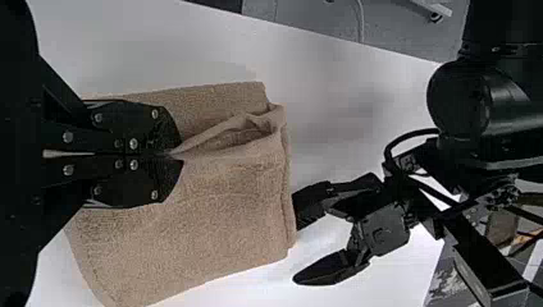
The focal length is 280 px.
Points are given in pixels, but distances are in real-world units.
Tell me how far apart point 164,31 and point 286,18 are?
101.0 cm

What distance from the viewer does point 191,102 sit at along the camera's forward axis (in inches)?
9.95

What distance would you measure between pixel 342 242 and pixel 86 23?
0.418m

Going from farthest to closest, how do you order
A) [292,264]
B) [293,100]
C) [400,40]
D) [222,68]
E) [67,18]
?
[400,40] → [292,264] → [293,100] → [222,68] → [67,18]

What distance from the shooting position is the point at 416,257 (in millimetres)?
571

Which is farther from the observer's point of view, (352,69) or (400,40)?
(400,40)

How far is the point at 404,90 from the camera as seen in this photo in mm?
408

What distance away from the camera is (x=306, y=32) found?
1.009 feet

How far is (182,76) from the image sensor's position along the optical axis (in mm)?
259

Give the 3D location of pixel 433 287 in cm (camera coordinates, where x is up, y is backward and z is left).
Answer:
(-126.7, -258.5, -148.0)

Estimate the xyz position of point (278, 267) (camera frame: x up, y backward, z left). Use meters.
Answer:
(-0.162, -0.389, -0.004)

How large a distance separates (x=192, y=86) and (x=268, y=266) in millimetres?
257

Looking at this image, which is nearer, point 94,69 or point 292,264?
point 94,69

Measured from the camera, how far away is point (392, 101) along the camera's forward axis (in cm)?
40.3

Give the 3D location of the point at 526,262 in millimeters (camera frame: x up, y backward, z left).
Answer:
(-1499, -3742, -3401)

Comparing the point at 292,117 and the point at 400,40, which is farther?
the point at 400,40

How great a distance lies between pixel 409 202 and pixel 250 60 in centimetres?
23.7

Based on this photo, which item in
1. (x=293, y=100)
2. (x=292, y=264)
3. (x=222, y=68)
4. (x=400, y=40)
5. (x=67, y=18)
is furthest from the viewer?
(x=400, y=40)

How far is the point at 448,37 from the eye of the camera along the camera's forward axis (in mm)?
1620

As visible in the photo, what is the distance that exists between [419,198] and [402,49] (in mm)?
1408

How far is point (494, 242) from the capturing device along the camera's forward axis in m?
1.839

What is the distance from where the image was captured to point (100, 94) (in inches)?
9.16

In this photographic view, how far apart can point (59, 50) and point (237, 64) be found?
145 millimetres
